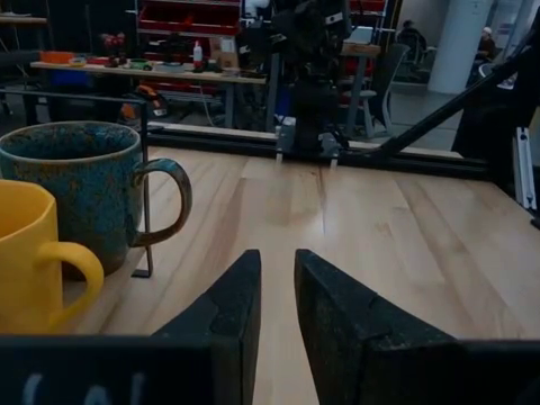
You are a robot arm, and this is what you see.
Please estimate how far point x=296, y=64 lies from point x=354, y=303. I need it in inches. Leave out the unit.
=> 23.5
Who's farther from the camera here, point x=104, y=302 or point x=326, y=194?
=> point x=326, y=194
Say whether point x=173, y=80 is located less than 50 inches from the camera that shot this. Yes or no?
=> no
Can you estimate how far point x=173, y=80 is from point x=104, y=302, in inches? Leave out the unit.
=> 107.1
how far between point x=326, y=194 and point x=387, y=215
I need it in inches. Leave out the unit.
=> 4.0
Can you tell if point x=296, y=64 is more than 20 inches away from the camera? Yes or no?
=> yes
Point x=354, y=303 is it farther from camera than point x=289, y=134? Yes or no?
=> no
